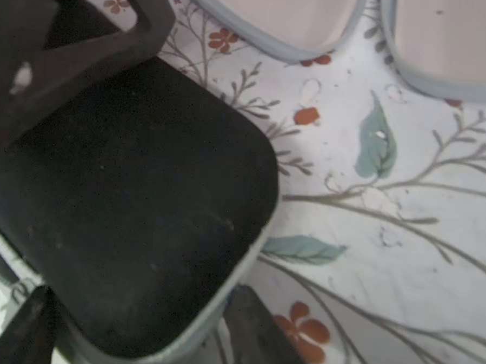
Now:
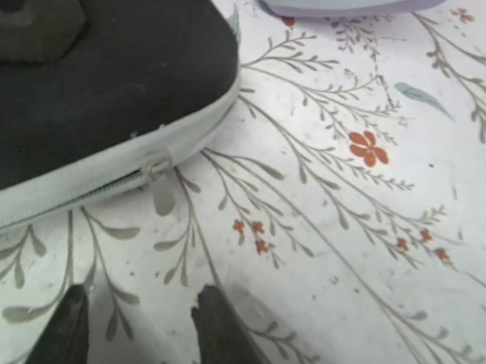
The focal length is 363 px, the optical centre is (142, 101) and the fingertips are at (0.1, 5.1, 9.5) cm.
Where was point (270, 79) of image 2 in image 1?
[455, 197]
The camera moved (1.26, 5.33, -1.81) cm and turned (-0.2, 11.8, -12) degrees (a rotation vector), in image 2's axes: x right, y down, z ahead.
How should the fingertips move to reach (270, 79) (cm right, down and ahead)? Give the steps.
Same point in image 1: (455, 197)
Lens distortion: small
With the camera's turn undone = (455, 197) rotated by (0.2, -11.8, 12) degrees = (321, 231)
Shift in y = 231 - 79 = 152 px
Pixels from centre = 231 - 101 = 130 px
Depth = (focal length * move down - pixels from centre * move ahead) / shift = (363 * 5.33 - 130 * (-1.81)) / 152 = (1934.79 - (-235.3)) / 152 = 2170.09 / 152 = 14.3 cm
Right of the camera = (x - centre x) * depth / focal length = (270 - 142) * 14.3 / 363 = 5.0 cm
Down from the camera = (y - centre y) * depth / focal length = (79 - 101) * 14.3 / 363 = -0.9 cm
From the fingertips = (right, down, depth) - fingertips = (5.0, -0.9, 14.3) - (0.1, 5.1, 9.5) = (4.9, -6.0, 4.8) cm
Is that point where the fingertips would close? no
